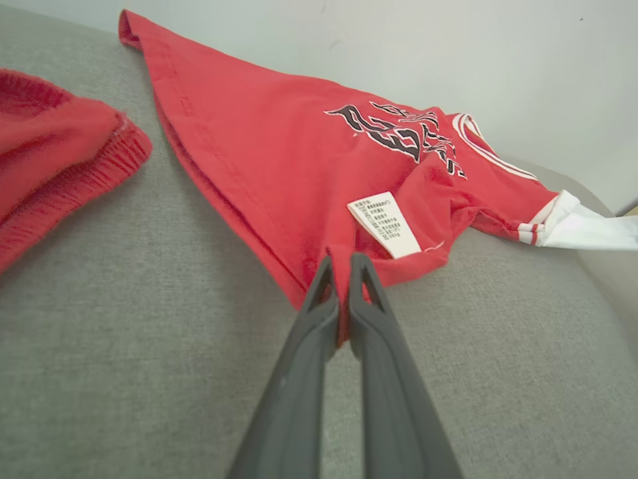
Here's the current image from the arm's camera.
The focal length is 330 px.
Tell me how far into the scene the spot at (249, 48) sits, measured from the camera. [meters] 0.431 meters
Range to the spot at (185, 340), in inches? 4.8 inches
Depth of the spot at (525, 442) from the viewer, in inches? 6.2 inches
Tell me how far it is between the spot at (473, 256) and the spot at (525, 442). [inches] 4.4 inches
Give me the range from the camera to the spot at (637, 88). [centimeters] 64.5 centimeters
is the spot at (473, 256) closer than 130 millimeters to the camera no
